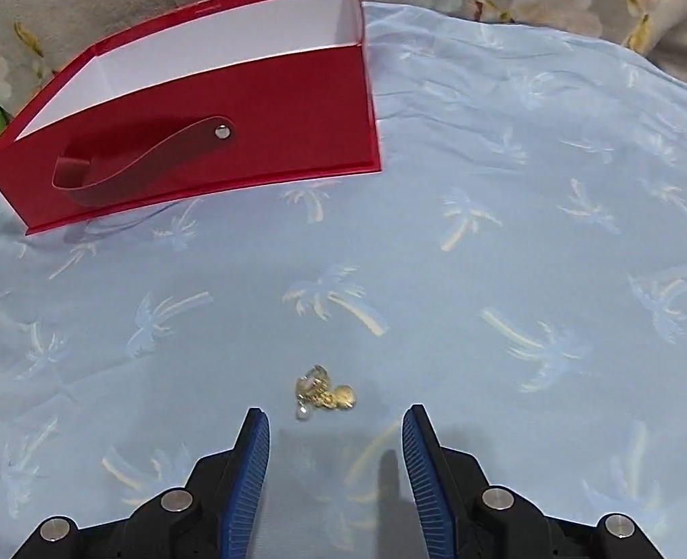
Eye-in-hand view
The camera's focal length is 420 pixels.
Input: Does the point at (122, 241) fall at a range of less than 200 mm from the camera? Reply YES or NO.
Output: NO
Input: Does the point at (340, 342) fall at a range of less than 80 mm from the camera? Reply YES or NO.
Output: NO
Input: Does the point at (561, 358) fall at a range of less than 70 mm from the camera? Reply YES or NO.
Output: NO
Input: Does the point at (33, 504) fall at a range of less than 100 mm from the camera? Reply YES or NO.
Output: NO
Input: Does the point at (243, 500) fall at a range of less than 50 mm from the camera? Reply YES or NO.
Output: NO
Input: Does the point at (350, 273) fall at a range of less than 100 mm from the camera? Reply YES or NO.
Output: NO
